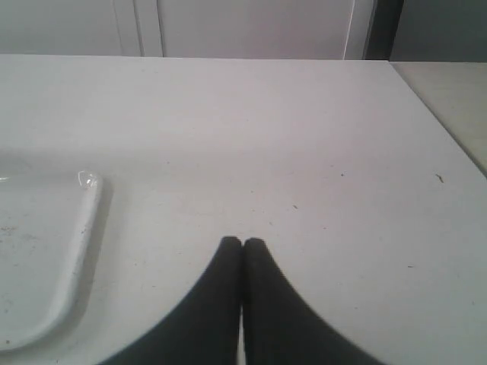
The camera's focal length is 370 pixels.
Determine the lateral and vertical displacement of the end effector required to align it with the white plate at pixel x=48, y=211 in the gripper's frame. 0.183m to the left; 0.095m down
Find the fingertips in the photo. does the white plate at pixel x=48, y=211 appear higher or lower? higher
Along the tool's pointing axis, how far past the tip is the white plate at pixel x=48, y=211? 0.226m
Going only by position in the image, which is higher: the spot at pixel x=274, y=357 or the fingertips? the fingertips
